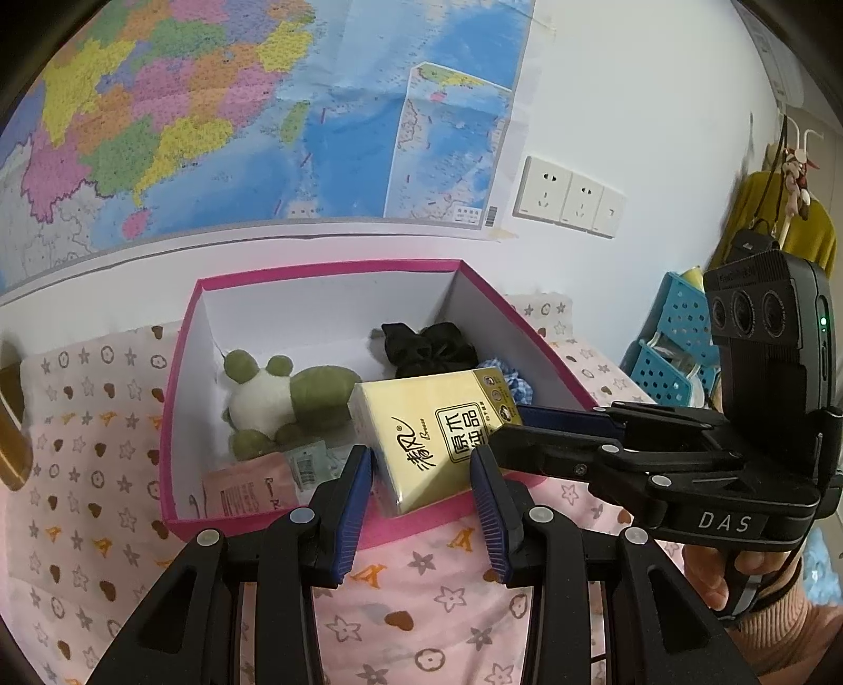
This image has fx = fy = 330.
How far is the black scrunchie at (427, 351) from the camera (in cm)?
34.6
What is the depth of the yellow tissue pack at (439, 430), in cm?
13.4
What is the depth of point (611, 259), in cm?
52.4
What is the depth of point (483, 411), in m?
0.138
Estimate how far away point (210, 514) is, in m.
0.173
